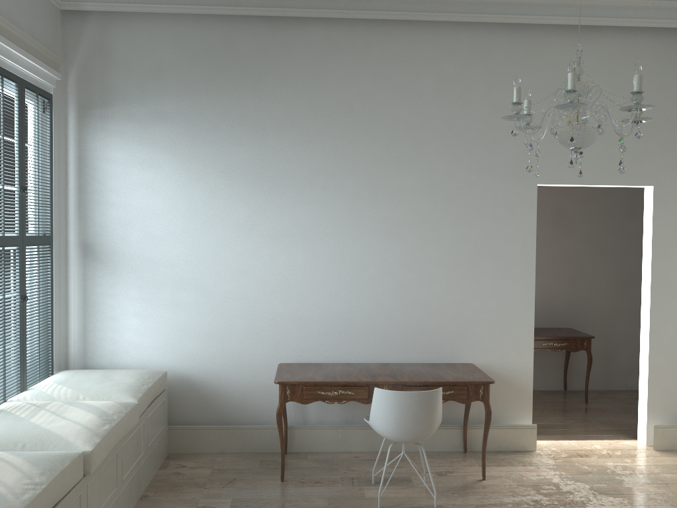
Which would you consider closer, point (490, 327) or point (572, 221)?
point (490, 327)

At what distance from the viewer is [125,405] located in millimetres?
3297

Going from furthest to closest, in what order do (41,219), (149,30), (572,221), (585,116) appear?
(572,221) > (149,30) > (41,219) > (585,116)

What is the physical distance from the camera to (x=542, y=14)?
14.0 feet

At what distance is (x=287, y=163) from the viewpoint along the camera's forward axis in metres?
4.33

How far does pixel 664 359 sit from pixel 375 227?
246cm

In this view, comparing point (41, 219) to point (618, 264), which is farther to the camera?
point (618, 264)

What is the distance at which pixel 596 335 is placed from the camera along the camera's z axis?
6.16 metres

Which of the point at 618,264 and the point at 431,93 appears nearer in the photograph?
the point at 431,93

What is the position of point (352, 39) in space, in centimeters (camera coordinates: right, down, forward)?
(10, -158, 433)

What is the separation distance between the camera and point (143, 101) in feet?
14.0

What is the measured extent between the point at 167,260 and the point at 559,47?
3.33 m

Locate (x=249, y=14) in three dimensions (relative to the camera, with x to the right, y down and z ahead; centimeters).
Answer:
(-64, -171, 420)

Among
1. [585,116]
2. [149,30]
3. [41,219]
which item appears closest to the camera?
[585,116]

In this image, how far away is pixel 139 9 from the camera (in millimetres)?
4153

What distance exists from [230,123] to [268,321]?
1484mm

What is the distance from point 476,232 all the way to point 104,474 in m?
2.95

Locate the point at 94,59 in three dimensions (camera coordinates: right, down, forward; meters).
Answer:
(-1.77, -1.41, 4.24)

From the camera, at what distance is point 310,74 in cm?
432

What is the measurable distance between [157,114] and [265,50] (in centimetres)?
92

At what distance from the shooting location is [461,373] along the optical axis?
4023mm

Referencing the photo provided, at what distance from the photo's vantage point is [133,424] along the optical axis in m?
3.33

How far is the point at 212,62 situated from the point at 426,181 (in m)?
1.80
